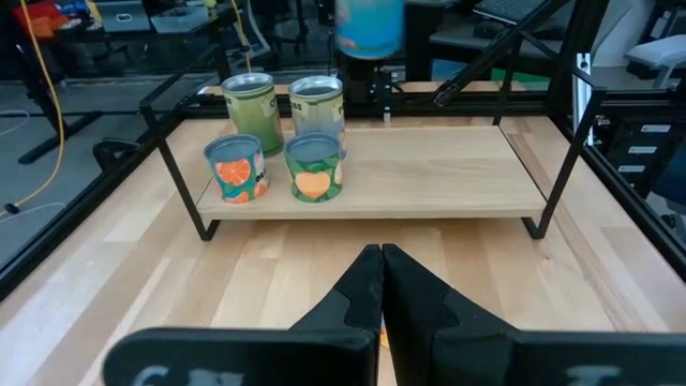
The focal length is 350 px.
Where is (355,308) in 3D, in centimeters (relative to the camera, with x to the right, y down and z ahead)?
(0.2, 2.1, 6.5)

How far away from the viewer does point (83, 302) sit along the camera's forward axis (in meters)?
0.37

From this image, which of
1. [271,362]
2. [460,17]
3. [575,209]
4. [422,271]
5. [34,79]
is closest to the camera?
[271,362]

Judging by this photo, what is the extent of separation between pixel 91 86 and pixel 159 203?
154.07 inches

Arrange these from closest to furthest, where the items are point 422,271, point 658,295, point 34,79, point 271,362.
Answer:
point 271,362 < point 422,271 < point 658,295 < point 34,79

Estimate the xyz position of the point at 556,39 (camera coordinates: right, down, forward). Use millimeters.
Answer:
(475, -355, 773)

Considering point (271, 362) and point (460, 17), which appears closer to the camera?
point (271, 362)

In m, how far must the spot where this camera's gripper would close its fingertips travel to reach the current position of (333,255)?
0.30

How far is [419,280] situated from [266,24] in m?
3.38

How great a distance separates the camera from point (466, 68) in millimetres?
625

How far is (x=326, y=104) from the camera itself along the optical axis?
16.25 inches

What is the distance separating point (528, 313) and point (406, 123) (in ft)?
1.34

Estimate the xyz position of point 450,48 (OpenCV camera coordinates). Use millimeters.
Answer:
(264, -373, 871)

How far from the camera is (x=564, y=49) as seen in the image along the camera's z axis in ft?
1.95

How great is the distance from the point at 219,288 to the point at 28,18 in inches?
91.16

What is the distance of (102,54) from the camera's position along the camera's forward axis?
10.867 feet

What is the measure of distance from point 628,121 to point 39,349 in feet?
2.99

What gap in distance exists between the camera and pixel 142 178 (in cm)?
55.7

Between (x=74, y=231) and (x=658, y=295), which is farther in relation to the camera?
(x=74, y=231)

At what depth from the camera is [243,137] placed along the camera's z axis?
0.42 meters

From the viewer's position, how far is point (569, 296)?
34.8 centimetres

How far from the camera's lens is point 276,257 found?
408mm

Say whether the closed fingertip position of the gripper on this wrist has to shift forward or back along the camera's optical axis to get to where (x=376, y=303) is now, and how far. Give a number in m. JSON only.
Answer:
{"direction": "back", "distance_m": 0.042}

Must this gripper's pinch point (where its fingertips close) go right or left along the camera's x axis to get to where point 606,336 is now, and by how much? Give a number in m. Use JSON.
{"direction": "right", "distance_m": 0.017}

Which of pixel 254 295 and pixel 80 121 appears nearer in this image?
pixel 254 295

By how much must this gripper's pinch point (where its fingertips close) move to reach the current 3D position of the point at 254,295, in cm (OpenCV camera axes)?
(-10.7, 8.6, 25.8)

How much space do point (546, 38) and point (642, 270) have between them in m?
0.62
